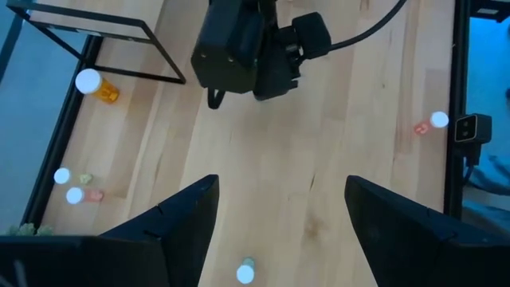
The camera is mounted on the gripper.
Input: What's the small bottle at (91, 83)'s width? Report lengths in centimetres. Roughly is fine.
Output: I'd put it at 4 cm.
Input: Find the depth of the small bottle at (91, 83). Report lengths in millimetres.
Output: About 452 mm.
